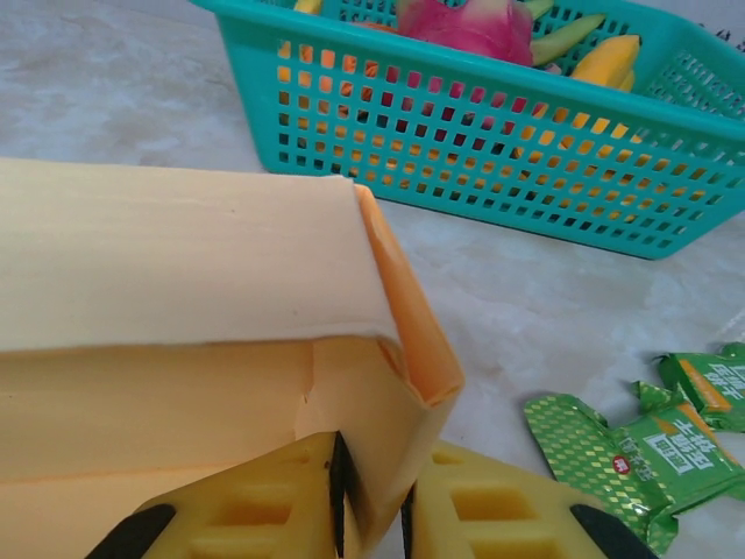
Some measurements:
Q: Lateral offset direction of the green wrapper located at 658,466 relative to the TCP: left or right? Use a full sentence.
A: To line up with the green wrapper located at 658,466, the gripper must shift right.
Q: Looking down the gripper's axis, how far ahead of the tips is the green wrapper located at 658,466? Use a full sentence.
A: The approach-axis offset between the TCP and the green wrapper located at 658,466 is 5.6 cm.
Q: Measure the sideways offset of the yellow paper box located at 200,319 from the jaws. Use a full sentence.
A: Compared with the fingertips, the yellow paper box located at 200,319 sits off to the side by 2.6 cm left.
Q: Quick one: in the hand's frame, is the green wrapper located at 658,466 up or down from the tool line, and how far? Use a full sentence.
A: For the arm to point straight at the green wrapper located at 658,466, its up/down shift in the tool frame is 6.5 cm down.
